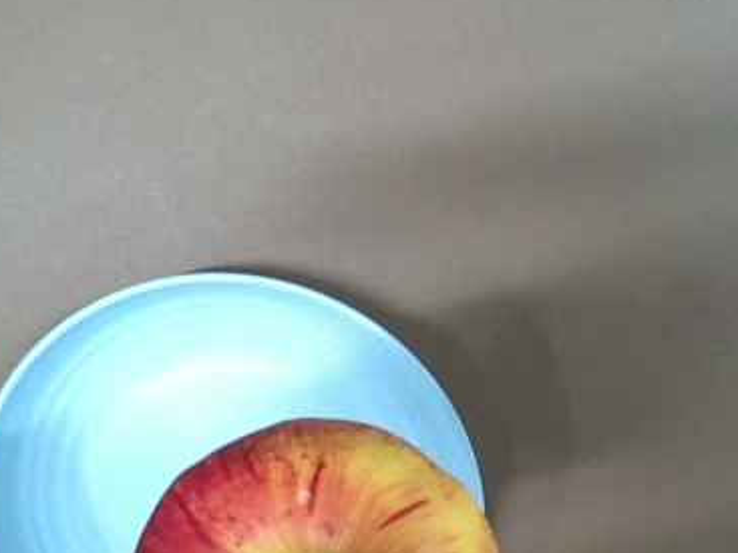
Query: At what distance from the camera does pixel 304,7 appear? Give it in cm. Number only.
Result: 29.5
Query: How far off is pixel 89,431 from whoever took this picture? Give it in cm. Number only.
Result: 30.9
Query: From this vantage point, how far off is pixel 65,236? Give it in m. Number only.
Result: 0.306
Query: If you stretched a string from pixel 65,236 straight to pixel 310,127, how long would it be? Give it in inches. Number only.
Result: 4.1
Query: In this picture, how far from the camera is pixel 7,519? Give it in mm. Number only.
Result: 302
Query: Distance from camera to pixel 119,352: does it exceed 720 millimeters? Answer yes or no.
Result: No.
